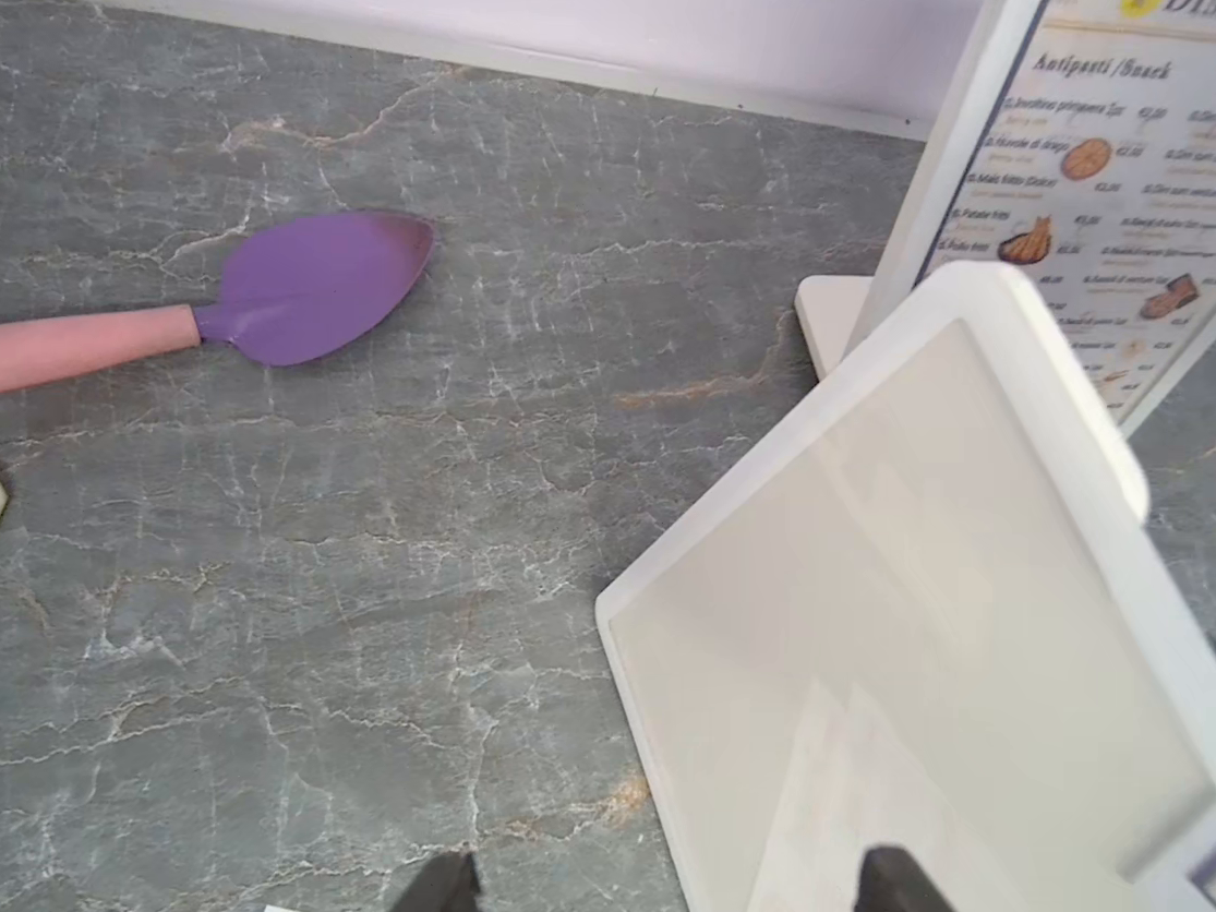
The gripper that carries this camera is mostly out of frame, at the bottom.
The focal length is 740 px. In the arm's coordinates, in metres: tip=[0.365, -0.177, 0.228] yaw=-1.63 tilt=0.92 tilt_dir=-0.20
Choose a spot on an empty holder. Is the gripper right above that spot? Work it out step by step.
Empty holder: at (900, 630)
Going straight down, the gripper lands at: (551, 860)
Error right in the picture ≈ 0.070 m
Error up in the picture ≈ 0.049 m
Picture right, in the arm's axes = (cos(yaw), sin(yaw)) = (cos(-1.63), sin(-1.63)) = (-0.059, -0.998)
Picture up, in the arm's axes = (-sin(yaw), cos(yaw)) = (0.998, -0.059)
Move = error right × picture right + error up × picture up = 0.070 × (-0.059, -0.998) + 0.049 × (0.998, -0.059) = (0.045, -0.073) m
Target = tip + move = (0.365, -0.177) + (0.045, -0.073) = (0.410, -0.250) m
Length of the move = √(0.045² + (-0.073)²) = 0.086 m
Lined up (within 0.02 m)? 0.086 ≥ 0.02, so no
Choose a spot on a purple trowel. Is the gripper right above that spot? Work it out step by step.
Purple trowel: at (233, 310)
Going straight down, the gripper lands at: (551, 860)
Error right in the picture ≈ -0.160 m
Error up in the picture ≈ 0.216 m
Picture right, in the arm's axes = (cos(yaw), sin(yaw)) = (cos(-1.63), sin(-1.63)) = (-0.059, -0.998)
Picture up, in the arm's axes = (-sin(yaw), cos(yaw)) = (0.998, -0.059)
Move = error right × picture right + error up × picture up = -0.160 × (-0.059, -0.998) + 0.216 × (0.998, -0.059) = (0.225, 0.147) m
Target = tip + move = (0.365, -0.177) + (0.225, 0.147) = (0.590, -0.030) m
Length of the move = √(0.225² + 0.147²) = 0.269 m
Lined up (within 0.02 m)? 0.269 ≥ 0.02, so no
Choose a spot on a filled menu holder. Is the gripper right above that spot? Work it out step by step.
Filled menu holder: at (1184, 152)
Going straight down, the gripper lands at: (551, 860)
Error right in the picture ≈ 0.197 m
Error up in the picture ≈ 0.210 m
Picture right, in the arm's axes = (cos(yaw), sin(yaw)) = (cos(-1.63), sin(-1.63)) = (-0.059, -0.998)
Picture up, in the arm's axes = (-sin(yaw), cos(yaw)) = (0.998, -0.059)
Move = error right × picture right + error up × picture up = 0.197 × (-0.059, -0.998) + 0.210 × (0.998, -0.059) = (0.198, -0.209) m
Target = tip + move = (0.365, -0.177) + (0.198, -0.209) = (0.563, -0.386) m
Length of the move = √(0.198² + (-0.209)²) = 0.288 m
Lined up (within 0.02 m)? 0.288 ≥ 0.02, so no
